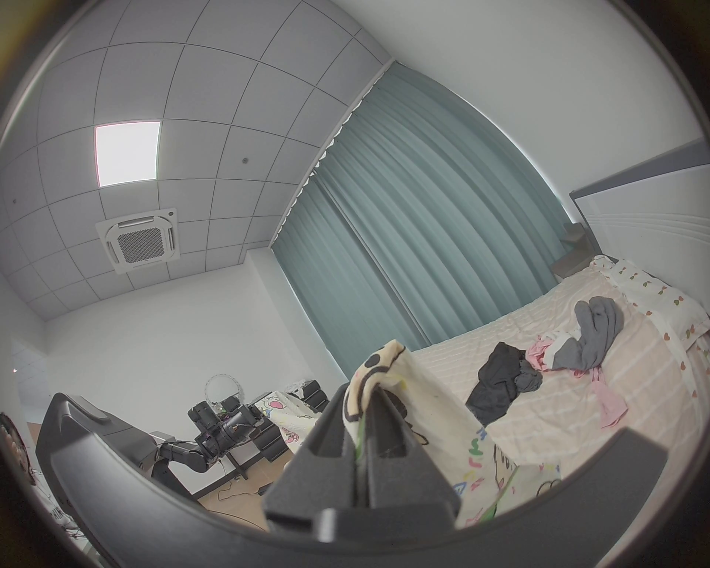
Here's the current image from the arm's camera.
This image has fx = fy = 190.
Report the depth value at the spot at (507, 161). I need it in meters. ~1.09 m
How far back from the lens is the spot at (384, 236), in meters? ~1.95 m
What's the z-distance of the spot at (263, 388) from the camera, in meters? ~2.42 m
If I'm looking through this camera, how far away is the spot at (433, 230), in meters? ~1.63 m
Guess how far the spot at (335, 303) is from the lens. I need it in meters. ~2.67 m
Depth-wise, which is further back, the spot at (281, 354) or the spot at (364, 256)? the spot at (281, 354)
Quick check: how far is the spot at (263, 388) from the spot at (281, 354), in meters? ~0.62 m
